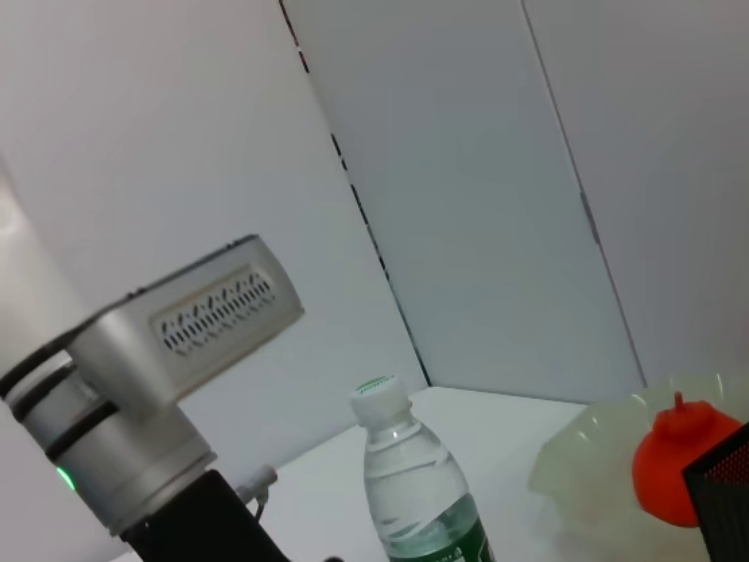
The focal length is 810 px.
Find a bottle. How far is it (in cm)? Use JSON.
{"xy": [429, 522], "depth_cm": 46.3}
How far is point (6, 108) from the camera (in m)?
0.84
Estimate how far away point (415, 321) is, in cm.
104.9
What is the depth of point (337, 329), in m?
1.03
